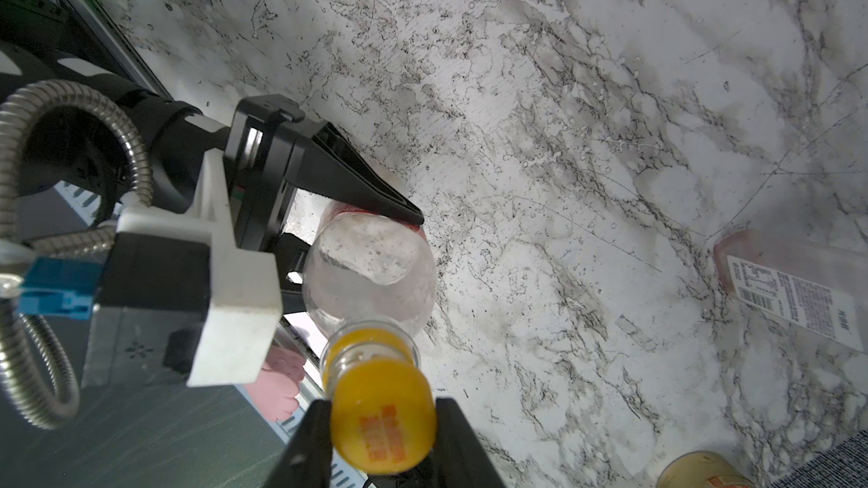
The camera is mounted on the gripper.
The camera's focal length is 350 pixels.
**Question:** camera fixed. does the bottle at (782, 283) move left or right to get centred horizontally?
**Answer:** left

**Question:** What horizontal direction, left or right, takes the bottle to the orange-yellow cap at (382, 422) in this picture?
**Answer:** left

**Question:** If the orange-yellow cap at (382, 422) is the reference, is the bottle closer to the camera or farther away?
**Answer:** farther

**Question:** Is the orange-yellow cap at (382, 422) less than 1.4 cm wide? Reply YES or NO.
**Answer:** NO

